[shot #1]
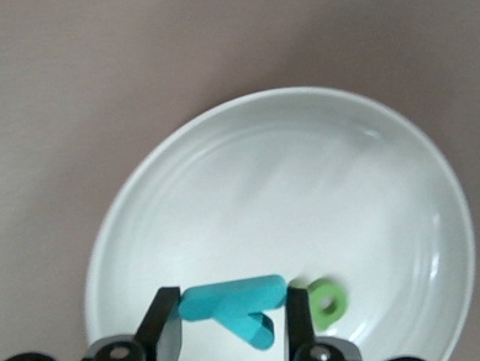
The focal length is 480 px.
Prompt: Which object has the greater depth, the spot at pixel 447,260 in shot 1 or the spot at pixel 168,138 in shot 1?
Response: The spot at pixel 447,260 in shot 1

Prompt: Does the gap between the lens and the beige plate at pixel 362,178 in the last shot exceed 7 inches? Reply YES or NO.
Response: YES

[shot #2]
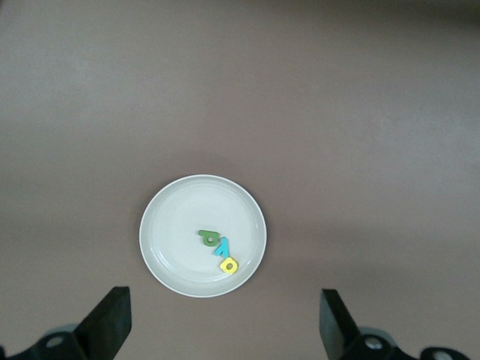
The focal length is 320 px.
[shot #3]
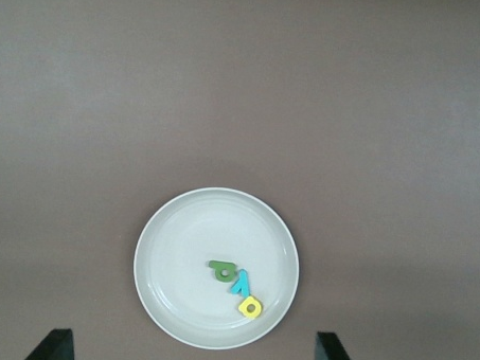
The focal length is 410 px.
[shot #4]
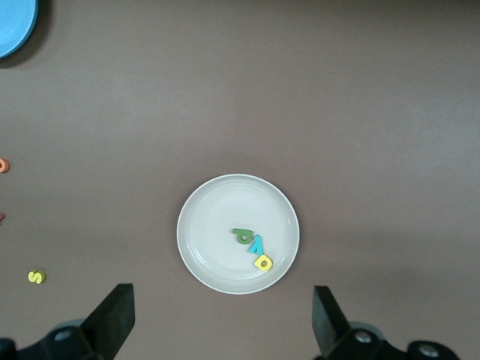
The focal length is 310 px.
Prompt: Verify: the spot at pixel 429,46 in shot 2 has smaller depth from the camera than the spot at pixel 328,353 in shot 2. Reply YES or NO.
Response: NO

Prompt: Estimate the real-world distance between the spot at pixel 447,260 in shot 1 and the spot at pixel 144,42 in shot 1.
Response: 7.8 inches

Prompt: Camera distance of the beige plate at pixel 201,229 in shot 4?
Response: 20.0 inches

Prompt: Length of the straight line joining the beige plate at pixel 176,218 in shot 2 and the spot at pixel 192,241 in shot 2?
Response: 1.8 inches

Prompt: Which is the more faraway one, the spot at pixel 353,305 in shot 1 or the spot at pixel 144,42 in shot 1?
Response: The spot at pixel 353,305 in shot 1

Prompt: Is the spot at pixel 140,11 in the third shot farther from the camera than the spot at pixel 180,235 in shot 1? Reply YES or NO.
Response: YES

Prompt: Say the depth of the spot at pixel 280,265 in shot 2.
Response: 21.2 inches

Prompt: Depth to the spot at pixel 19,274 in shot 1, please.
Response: 9.4 inches

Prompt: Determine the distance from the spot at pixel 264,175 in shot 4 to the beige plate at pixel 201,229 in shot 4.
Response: 5.4 inches

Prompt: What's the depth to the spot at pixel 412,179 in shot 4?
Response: 19.0 inches

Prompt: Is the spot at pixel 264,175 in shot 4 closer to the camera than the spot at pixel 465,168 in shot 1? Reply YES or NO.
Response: NO

